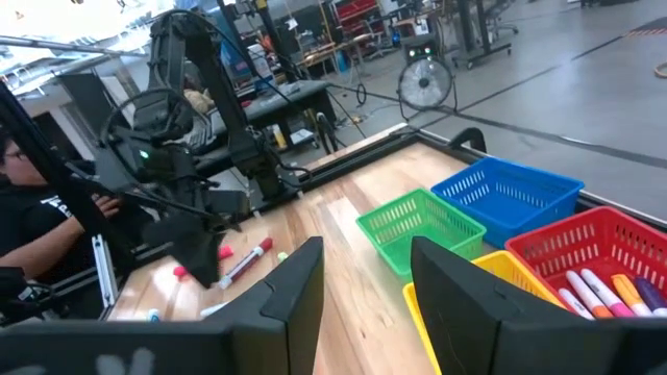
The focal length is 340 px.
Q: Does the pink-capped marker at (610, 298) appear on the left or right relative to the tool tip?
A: Right.
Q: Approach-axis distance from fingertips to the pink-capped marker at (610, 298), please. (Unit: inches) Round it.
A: 6 inches.
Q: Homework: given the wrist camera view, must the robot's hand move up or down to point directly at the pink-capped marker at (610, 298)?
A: Down.
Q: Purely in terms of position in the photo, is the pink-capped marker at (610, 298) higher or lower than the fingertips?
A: Lower.
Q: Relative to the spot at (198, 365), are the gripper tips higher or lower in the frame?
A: Higher.
